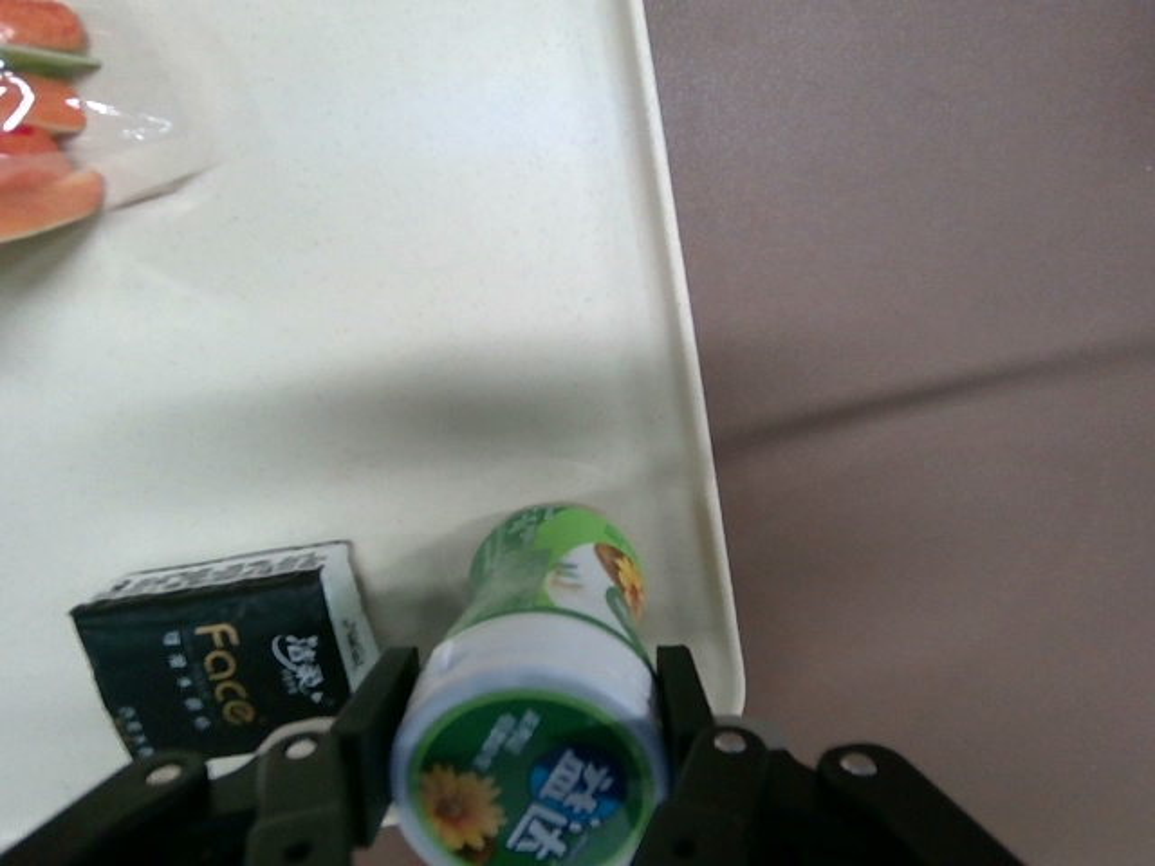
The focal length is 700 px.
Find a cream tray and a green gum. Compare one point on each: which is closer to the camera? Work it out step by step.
Cream tray: at (452, 271), depth ≈ 19.2 cm
Green gum: at (542, 702), depth ≈ 12.4 cm
Compare the depths: 12.4 < 19.2
Closer to the camera: green gum
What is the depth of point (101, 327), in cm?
19.6
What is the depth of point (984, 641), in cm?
22.2
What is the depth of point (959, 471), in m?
0.208
